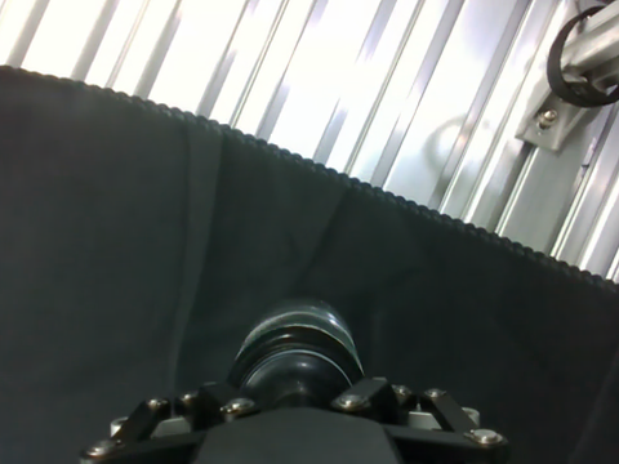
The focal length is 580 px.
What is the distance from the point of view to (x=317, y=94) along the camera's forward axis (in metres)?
0.37

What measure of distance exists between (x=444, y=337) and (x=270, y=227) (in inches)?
5.18

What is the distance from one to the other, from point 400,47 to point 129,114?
0.18m

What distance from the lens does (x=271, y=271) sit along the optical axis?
37.0 centimetres

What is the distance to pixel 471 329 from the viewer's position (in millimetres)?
375

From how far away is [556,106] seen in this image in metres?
0.36

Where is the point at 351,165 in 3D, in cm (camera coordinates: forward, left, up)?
(37.3, -2.7, 4.3)

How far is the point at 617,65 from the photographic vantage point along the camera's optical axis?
0.31 m

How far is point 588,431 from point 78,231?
35.0cm

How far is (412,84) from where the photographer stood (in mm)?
374

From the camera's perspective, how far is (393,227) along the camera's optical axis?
37.2cm

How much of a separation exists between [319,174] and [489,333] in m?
0.15

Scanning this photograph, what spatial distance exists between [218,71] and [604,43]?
22.0cm

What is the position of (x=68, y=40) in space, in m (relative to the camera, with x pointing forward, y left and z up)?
(0.364, 0.150, 0.120)

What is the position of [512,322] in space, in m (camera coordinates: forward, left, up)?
(0.376, -0.130, -0.058)

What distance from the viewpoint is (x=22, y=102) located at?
1.186 ft

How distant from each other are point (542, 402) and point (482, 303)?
2.93 inches

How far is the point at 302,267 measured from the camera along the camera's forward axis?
0.37 meters
